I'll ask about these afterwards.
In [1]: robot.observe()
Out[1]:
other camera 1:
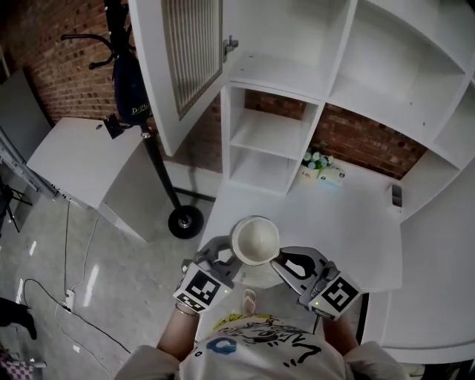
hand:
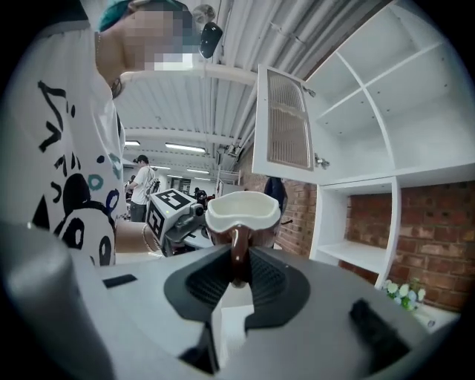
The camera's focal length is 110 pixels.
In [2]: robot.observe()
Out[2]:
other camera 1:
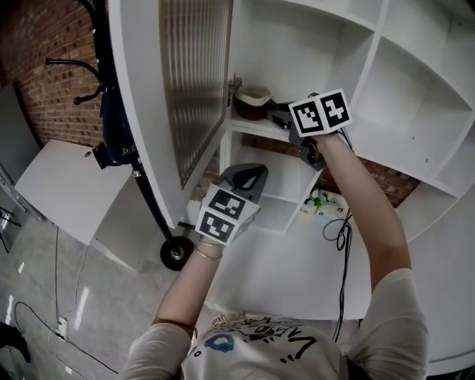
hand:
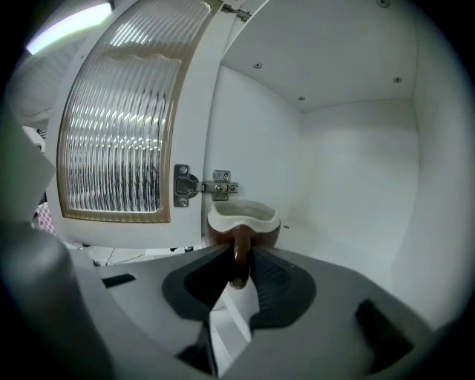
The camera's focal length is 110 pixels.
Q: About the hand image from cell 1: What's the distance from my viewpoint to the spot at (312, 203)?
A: 0.8 m
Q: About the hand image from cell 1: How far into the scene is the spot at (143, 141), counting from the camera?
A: 3.2 m
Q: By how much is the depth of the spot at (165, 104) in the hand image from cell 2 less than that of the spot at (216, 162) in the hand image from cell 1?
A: 4.1 m
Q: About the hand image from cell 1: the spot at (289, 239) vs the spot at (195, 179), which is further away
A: the spot at (195, 179)
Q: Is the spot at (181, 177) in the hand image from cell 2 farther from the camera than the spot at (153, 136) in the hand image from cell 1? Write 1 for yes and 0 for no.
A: 0
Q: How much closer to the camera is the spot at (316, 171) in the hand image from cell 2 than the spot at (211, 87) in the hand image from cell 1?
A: 1.3 m
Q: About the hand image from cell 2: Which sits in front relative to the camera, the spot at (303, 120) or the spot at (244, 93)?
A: the spot at (244, 93)
